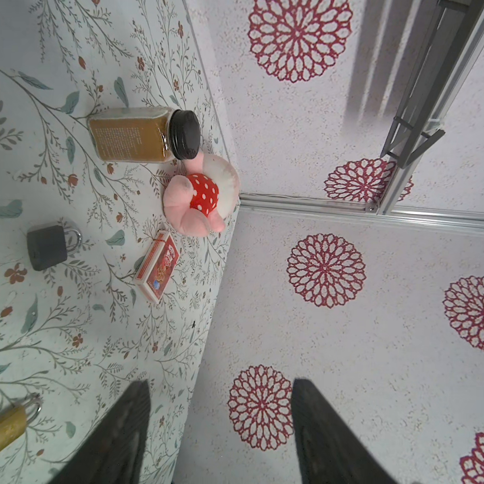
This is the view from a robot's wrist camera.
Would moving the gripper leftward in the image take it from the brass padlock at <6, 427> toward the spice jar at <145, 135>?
no
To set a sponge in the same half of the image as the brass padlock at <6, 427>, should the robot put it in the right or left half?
left
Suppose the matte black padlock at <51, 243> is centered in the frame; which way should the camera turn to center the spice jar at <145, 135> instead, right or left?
right
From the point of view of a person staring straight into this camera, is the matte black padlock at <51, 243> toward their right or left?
right
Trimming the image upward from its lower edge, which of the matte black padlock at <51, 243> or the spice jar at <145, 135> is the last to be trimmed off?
the spice jar
